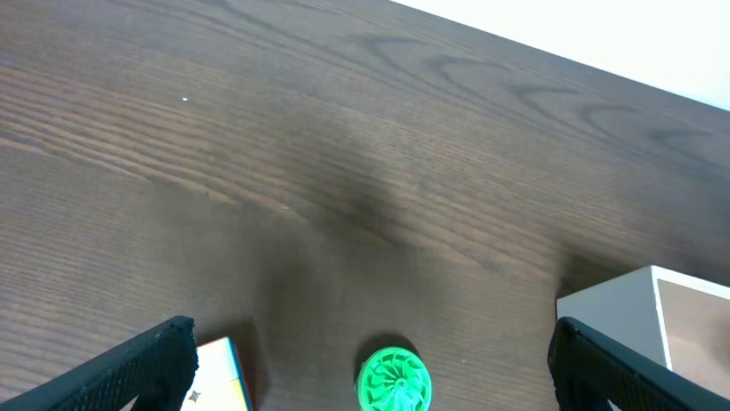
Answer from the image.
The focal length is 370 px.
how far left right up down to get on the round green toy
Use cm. Right: 1.8 centimetres / down: 14.7 centimetres.
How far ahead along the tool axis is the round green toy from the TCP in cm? 10.4 centimetres.
